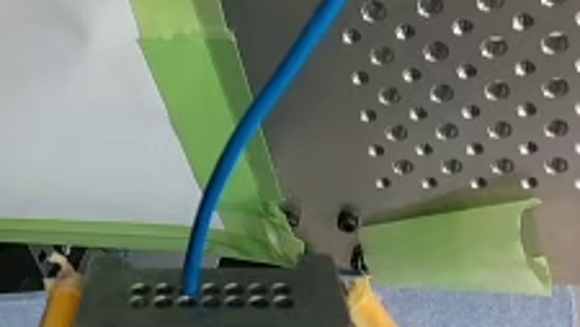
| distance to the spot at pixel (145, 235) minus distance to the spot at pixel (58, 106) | 6.6 cm |
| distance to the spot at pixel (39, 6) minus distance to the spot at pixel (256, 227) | -7.1 cm |
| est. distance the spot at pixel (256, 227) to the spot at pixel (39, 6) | 15.5 cm |
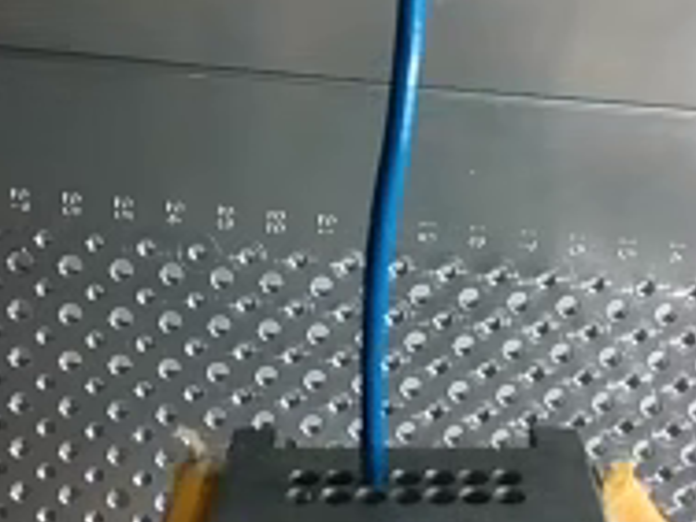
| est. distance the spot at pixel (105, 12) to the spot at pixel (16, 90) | 4.6 cm |
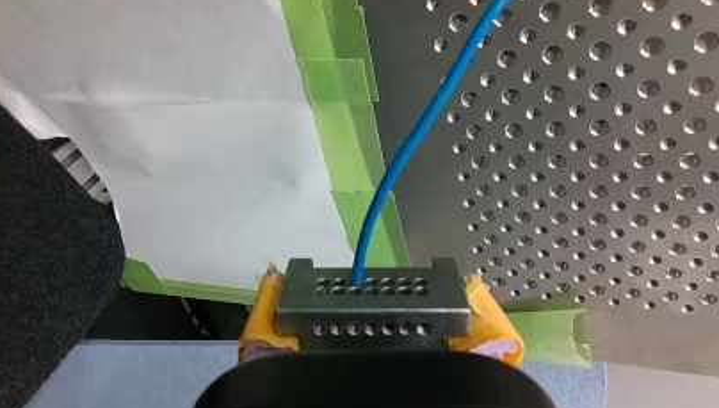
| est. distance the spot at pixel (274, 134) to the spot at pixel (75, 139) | 22.5 cm |
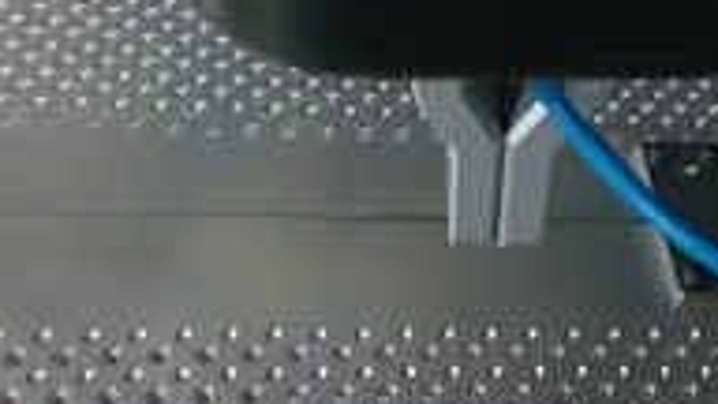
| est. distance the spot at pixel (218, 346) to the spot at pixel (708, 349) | 23.0 cm |
